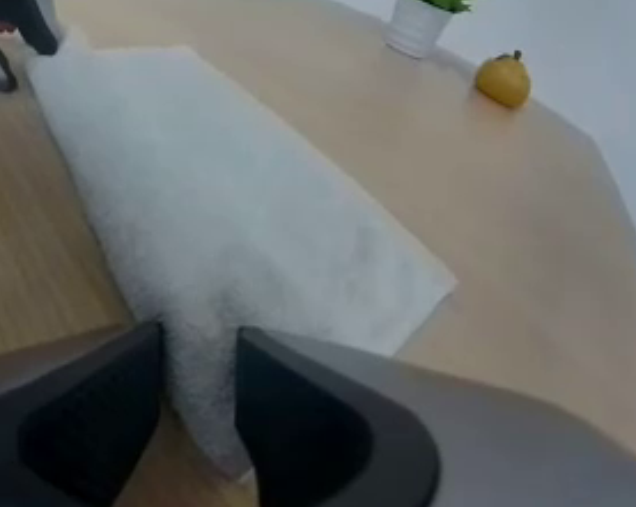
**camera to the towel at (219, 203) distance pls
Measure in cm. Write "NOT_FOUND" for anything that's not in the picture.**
15.5 centimeters, roughly.

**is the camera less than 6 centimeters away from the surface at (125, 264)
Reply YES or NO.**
NO

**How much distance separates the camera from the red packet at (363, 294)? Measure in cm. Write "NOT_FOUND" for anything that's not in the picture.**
NOT_FOUND

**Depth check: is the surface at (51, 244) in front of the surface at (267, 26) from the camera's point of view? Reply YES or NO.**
YES

